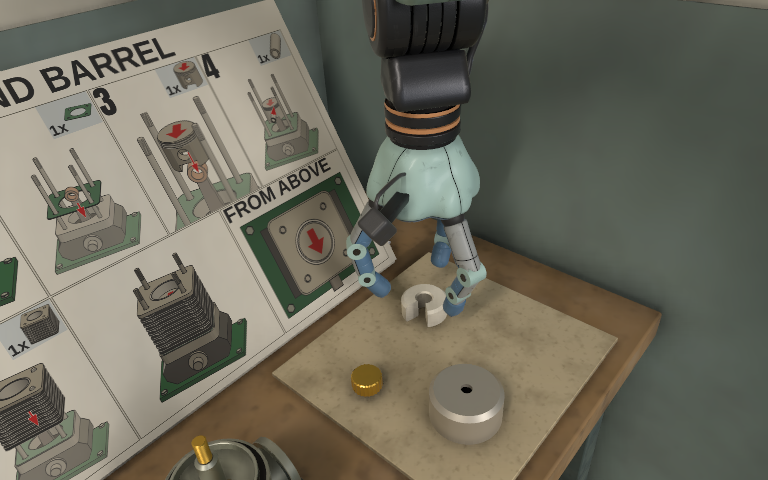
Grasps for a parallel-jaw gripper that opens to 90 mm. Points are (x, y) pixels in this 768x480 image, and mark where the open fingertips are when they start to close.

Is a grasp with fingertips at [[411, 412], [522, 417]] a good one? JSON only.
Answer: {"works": true}

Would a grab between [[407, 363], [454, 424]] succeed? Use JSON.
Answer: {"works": false, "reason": "finger_hits_object"}

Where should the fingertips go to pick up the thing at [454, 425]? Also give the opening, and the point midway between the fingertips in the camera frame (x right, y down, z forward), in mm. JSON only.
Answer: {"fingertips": [[416, 405], [516, 414]], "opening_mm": 79, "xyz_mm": [66, 136, 461]}

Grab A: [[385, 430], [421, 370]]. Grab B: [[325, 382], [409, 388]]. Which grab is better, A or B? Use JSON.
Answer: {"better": "B", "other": "misses"}

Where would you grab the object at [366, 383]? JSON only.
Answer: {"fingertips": [[339, 389], [394, 382]]}

